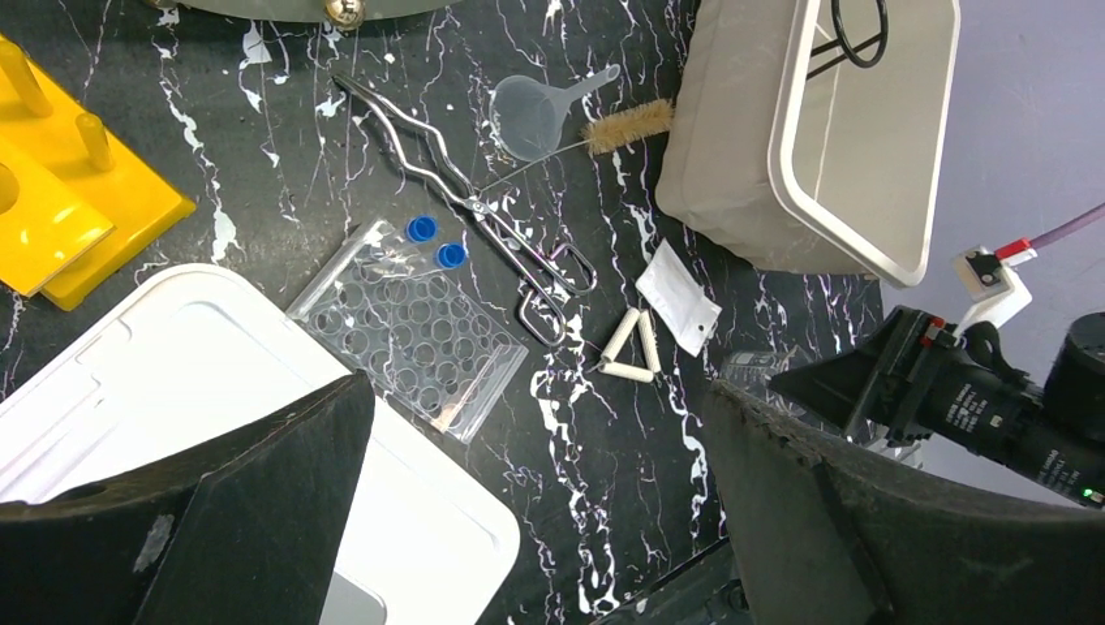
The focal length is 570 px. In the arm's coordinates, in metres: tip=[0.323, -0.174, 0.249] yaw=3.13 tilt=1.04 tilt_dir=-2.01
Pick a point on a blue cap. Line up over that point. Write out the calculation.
Blue cap: at (424, 224)
Going straight down, the gripper lands at: (326, 357)
Error right in the picture ~ 0.031 m
Error up in the picture ~ 0.070 m
Picture right, in the arm's axes = (cos(yaw), sin(yaw)) = (cos(3.13), sin(3.13)) = (-1.000, 0.012)
Picture up, in the arm's axes = (-sin(yaw), cos(yaw)) = (-0.012, -1.000)
Move = error right * picture right + error up * picture up = 0.031 * (-1.000, 0.012) + 0.070 * (-0.012, -1.000) = (-0.032, -0.070) m
Goal = tip + move = (0.323, -0.174) + (-0.032, -0.070) = (0.291, -0.244) m
Distance to move = sqrt((-0.032)**2 + (-0.070)**2) = 0.077 m
Lined up to begin with (within 0.02 m)? 0.077 >= 0.02, so no
